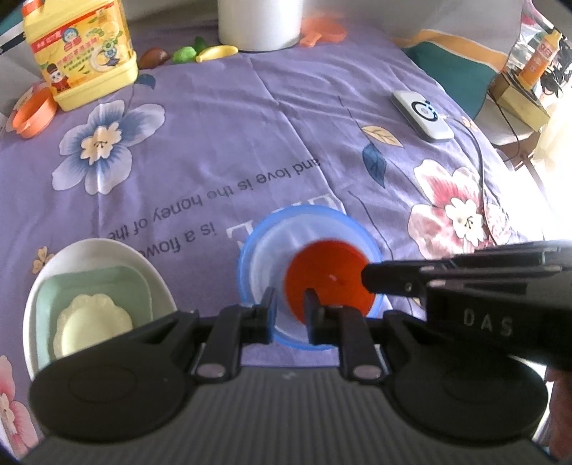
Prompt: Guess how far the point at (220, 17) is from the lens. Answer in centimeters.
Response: roughly 32.9 centimeters

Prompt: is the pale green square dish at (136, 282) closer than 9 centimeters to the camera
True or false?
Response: false

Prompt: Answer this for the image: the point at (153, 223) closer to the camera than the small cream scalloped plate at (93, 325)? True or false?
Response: false

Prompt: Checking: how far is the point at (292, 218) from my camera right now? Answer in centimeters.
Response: roughly 19.4 centimeters

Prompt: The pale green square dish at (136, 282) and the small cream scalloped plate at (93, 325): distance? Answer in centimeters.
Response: roughly 6.2 centimeters

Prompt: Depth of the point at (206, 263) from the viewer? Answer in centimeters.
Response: roughly 22.0 centimeters

